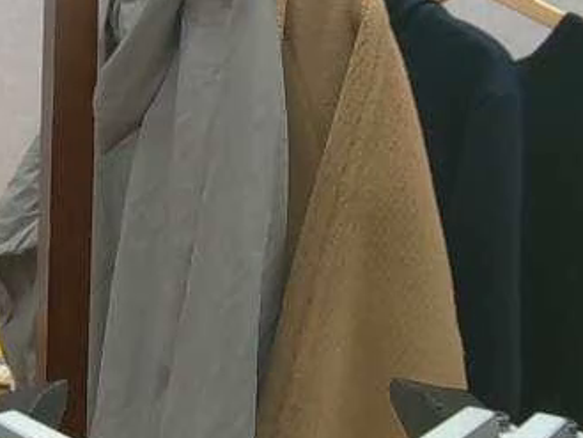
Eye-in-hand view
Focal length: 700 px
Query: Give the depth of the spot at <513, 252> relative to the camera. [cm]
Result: 51.4 cm
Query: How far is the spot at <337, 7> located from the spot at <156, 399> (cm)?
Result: 28.7 cm
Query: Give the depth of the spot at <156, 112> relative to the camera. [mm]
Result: 497 mm
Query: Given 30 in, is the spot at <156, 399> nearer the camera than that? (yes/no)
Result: Yes
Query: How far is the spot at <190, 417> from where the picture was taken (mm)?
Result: 385 mm
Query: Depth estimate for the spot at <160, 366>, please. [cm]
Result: 46.9 cm
